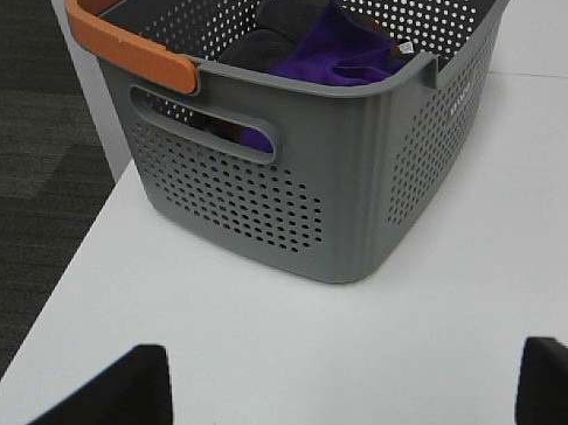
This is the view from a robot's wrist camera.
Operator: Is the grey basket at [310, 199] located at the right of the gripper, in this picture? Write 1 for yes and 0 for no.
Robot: 0
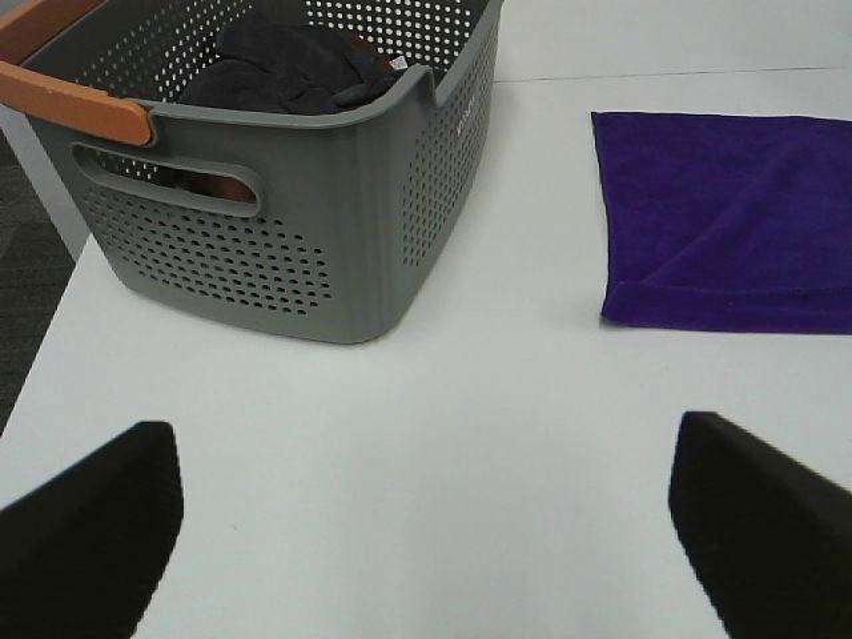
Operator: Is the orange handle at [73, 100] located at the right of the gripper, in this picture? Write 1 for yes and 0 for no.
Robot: 0
